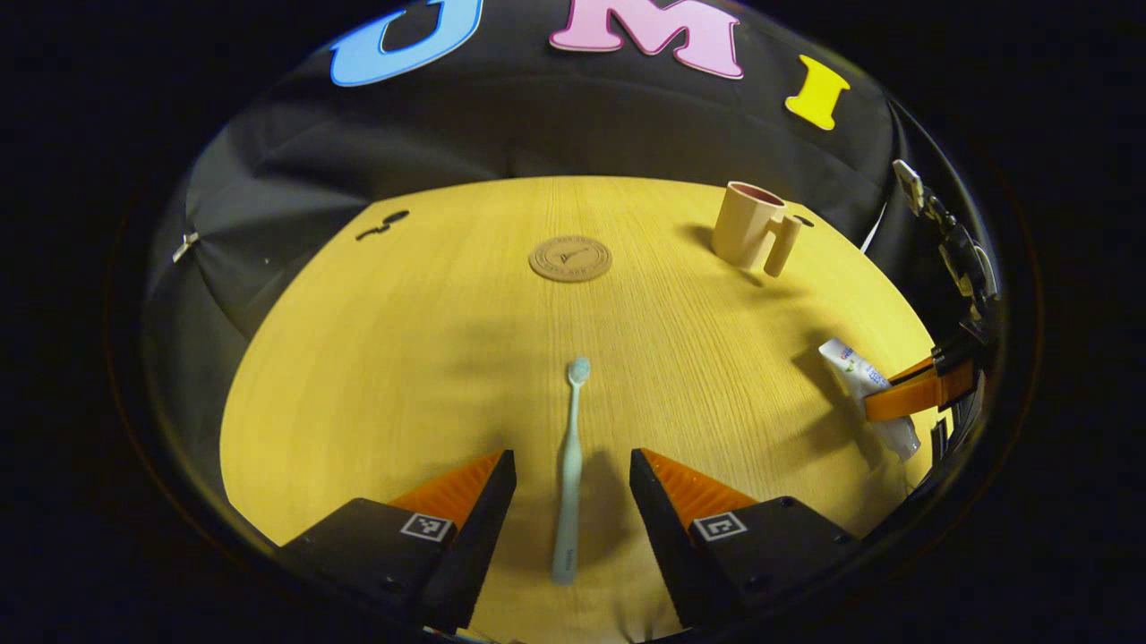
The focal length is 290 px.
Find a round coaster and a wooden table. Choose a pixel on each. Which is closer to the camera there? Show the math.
Round coaster: at (571, 258), depth ≈ 30.6 cm
Wooden table: at (376, 375), depth ≈ 19.1 cm
Comparison: 19.1 < 30.6
Closer: wooden table
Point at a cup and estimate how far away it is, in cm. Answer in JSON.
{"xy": [753, 239], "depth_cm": 26.9}
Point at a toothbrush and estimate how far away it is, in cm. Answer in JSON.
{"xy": [568, 466], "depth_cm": 15.0}
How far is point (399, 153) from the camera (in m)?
0.381
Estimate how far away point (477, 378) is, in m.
0.197
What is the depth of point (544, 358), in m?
0.212
